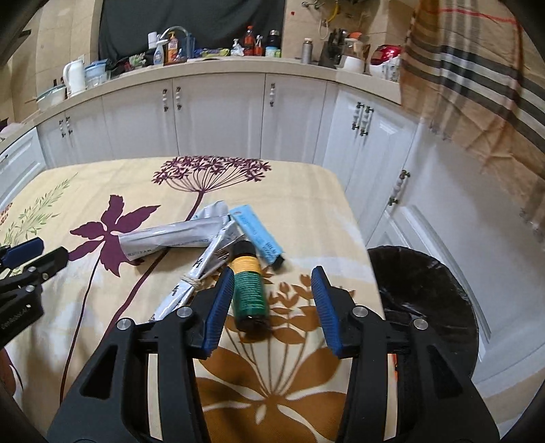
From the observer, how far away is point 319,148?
3.502ft

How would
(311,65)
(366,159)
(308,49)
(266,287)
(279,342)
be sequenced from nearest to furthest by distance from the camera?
(279,342) < (266,287) < (366,159) < (311,65) < (308,49)

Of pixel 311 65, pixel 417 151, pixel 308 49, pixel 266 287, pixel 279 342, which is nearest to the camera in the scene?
pixel 279 342

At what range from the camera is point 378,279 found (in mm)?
312

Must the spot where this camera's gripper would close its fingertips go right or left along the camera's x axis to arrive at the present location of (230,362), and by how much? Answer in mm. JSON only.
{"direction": "left", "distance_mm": 29}

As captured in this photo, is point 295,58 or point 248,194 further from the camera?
point 295,58

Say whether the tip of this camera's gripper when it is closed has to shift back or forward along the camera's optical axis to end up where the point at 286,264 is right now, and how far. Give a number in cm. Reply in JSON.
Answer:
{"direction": "forward", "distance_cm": 4.3}

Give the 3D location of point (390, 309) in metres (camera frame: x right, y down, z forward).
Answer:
(0.214, 0.165, 0.316)

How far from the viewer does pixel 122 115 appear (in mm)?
773

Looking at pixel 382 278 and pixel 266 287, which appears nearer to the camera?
pixel 266 287

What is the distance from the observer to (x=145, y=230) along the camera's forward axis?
0.143 m

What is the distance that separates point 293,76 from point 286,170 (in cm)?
77.8

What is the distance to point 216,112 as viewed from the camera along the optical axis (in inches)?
34.76

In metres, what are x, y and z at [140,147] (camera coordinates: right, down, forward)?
(-0.714, -0.386, 0.918)

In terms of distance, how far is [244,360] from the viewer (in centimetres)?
11.3

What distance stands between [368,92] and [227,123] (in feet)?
2.141

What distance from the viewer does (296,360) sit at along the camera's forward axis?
0.374 feet

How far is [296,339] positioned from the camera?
0.125 metres

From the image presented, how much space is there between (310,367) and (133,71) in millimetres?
1803

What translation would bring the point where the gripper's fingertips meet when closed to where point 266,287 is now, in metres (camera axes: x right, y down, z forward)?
(-0.007, 0.015, 0.026)

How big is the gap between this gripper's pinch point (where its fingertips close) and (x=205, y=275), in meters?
0.056

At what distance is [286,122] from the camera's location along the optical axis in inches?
37.74

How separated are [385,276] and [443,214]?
234 millimetres

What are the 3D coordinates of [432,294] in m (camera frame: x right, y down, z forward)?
(0.285, 0.135, 0.280)

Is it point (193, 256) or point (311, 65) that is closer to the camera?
point (193, 256)

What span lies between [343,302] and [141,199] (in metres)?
0.249
